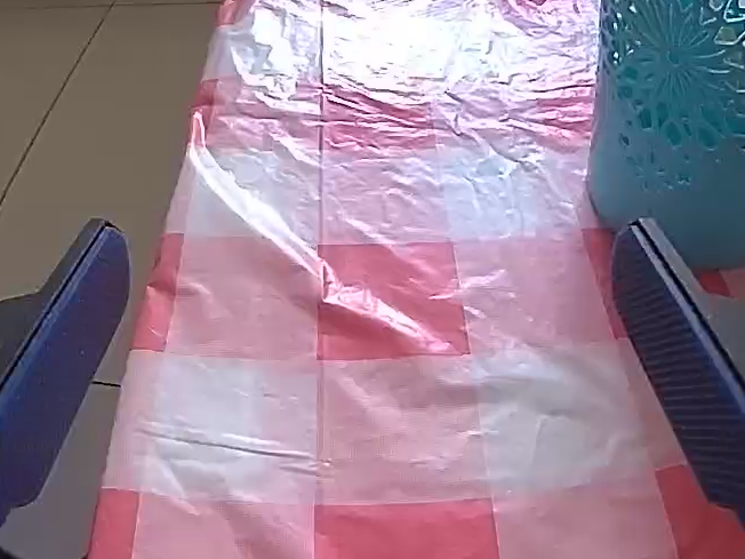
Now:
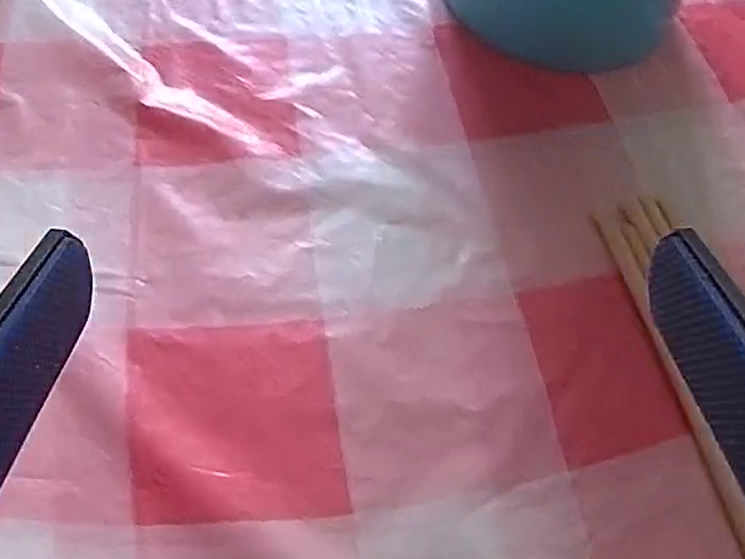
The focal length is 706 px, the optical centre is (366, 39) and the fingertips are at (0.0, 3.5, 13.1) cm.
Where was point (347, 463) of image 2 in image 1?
out of view
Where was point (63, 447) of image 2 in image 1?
out of view
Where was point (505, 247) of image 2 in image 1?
[647, 433]
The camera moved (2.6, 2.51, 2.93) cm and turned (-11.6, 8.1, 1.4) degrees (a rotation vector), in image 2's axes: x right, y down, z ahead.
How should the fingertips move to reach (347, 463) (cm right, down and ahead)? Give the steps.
Match in image 1: out of view, so can't triangulate
Estimated depth ≈ 15.4 cm
Right of the camera ≈ -0.5 cm
Down from the camera ≈ 10.6 cm
From the fingertips = (right, down, depth) − fingertips = (-0.5, 10.6, 15.4) − (0.0, 3.5, 13.1) = (-0.5, 7.1, 2.3) cm
Would closing now pinch that exact spot? no
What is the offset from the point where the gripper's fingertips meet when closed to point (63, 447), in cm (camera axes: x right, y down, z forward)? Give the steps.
Match in image 1: out of view, so can't triangulate
Estimated depth ≈ 14.8 cm
Right of the camera ≈ -7.8 cm
Down from the camera ≈ 10.6 cm
From the fingertips = (right, down, depth) − fingertips = (-7.8, 10.6, 14.8) − (0.0, 3.5, 13.1) = (-7.8, 7.1, 1.7) cm
Would closing now pinch that exact spot? no
